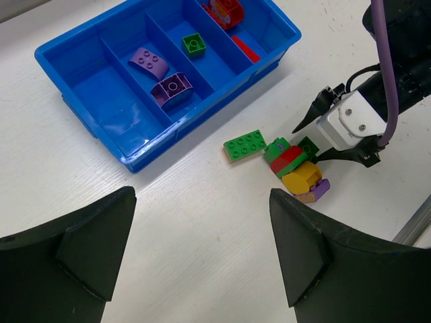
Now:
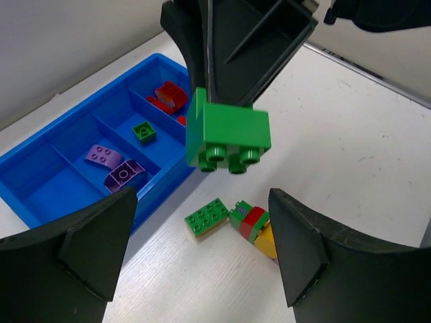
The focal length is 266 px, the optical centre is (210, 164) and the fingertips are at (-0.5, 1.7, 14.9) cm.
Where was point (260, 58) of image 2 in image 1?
out of view
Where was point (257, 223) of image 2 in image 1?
[294, 161]
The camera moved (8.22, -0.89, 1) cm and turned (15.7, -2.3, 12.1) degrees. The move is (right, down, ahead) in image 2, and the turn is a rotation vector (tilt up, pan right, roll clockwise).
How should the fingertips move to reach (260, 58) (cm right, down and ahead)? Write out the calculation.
In image 1: out of view, so can't triangulate
Estimated depth ≈ 14.7 cm
Right of the camera = (x − centre x) × depth ÷ focal length = (260 − 210) × 14.7 ÷ 266 = 2.8 cm
Down from the camera = (y − centre y) × depth ÷ focal length = (58 − 164) × 14.7 ÷ 266 = -5.9 cm
Offset = (right, down, depth) − fingertips = (2.8, -5.9, 14.7) − (-0.5, 1.7, 14.9) = (3.3, -7.6, -0.2) cm
Would the fingertips close on that exact spot? no
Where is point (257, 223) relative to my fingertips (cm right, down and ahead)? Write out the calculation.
In image 1: (294, 161)
Lens distortion: small
Without the rotation = (294, 161) rotated by (-15.7, 2.3, -12.1) degrees = (314, 216)
Disparity in x = 314 − 257 = 57 px
Pixels from centre = 314 − 210 = 104 px
Depth = (focal length × move right − pixels from centre × move ahead) ÷ disparity = (266 × 8.22 − 104 × 1) ÷ 57 = (2186.52 − 104) ÷ 57 = 2082.52 ÷ 57 = 36.5 cm
Right of the camera ≈ 6.5 cm
Down from the camera ≈ 8.3 cm
Offset = (right, down, depth) − fingertips = (6.5, 8.3, 36.5) − (-0.5, 1.7, 14.9) = (7.0, 6.6, 21.6) cm
Would the fingertips close on that exact spot? no
